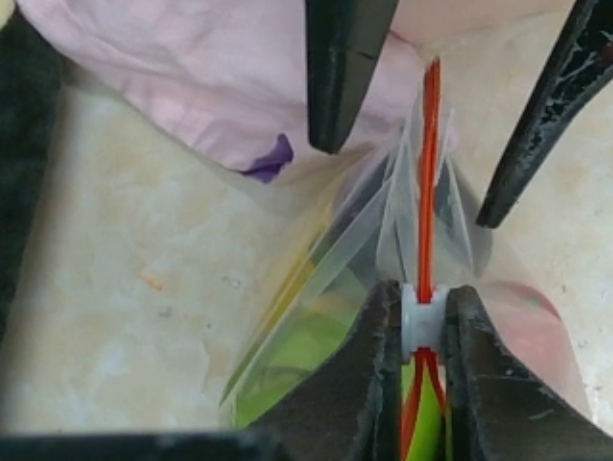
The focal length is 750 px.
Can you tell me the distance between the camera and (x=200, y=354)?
399mm

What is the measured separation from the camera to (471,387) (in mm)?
95

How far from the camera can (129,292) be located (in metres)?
0.411

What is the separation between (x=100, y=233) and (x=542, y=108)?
0.325 meters

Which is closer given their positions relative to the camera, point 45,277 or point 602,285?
point 602,285

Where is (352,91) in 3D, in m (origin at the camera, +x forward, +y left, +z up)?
(0.155, -0.010, 0.029)

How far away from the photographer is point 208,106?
39.9cm

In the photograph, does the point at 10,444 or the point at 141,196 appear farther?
the point at 141,196

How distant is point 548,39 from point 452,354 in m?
0.292

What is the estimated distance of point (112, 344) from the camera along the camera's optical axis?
1.347ft

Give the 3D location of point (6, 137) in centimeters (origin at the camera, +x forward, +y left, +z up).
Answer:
(37.1, 13.7, 4.3)

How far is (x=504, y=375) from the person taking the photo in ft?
0.322

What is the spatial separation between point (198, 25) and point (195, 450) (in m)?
0.343

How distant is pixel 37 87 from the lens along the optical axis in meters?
0.378

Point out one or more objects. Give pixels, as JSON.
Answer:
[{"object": "zipper", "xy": [427, 181]}]

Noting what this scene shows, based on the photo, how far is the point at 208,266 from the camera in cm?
40.2

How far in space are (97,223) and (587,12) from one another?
34.3 centimetres

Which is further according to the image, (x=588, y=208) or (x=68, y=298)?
(x=68, y=298)
